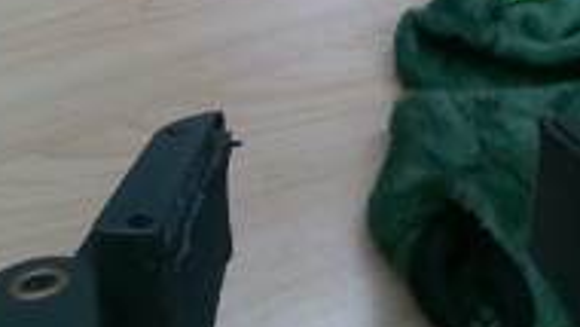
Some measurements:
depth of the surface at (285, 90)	245 millimeters
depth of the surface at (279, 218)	217 millimeters
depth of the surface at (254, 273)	206 millimeters
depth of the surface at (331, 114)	240 millimeters
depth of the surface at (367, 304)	203 millimeters
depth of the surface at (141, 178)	82 millimeters
